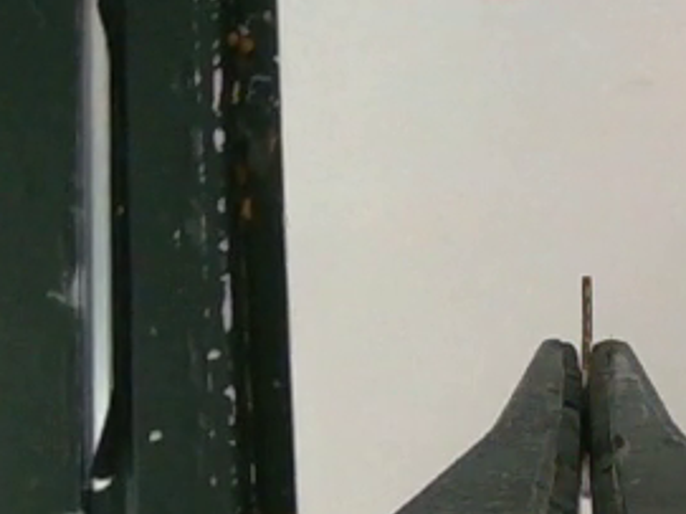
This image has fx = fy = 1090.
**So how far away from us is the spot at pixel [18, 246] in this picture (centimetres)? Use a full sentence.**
Relative to the camera, the spot at pixel [18, 246] sits at a depth of 49.4 centimetres.

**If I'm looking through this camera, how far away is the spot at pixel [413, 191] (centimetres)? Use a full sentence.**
The spot at pixel [413, 191] lies at roughly 48.1 centimetres from the camera.

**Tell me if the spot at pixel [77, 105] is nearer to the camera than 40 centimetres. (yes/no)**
No.

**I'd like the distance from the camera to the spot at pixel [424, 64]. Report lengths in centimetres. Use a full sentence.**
In camera coordinates, the spot at pixel [424, 64] has a depth of 49.6 centimetres.

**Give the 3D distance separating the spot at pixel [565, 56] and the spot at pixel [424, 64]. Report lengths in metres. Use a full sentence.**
The distance of the spot at pixel [565, 56] from the spot at pixel [424, 64] is about 0.064 metres.

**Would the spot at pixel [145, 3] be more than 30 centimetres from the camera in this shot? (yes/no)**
Yes.

